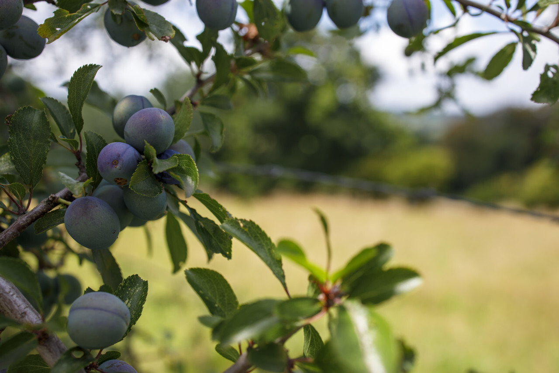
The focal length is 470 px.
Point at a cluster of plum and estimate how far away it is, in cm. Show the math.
Location: (119, 172)
Edge pixels: (89, 247), (158, 109)
Span in the image = sqrt((158 - 89)^2 + (247 - 109)^2) = 154 px
True span: about 7.0 cm
Distance = focal length * true span / span in the image = 470 * 7.0 / 154 = 21.4 cm
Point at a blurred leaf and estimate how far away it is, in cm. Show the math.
Location: (29, 143)
Edge pixels: (28, 106), (31, 188)
Span in the image = sqrt((31 - 28)^2 + (188 - 106)^2) = 82 px
True span: about 3.7 cm
Distance = focal length * true span / span in the image = 470 * 3.7 / 82 = 21.2 cm
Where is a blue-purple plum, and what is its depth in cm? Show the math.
Location: (97, 320)
Edge pixels: (66, 329), (129, 311)
Span in the image = sqrt((129 - 66)^2 + (329 - 311)^2) = 66 px
True span: about 2.5 cm
Distance = focal length * true span / span in the image = 470 * 2.5 / 66 = 17.8 cm
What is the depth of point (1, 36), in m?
0.246
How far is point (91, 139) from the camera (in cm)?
20.9
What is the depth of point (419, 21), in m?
0.284
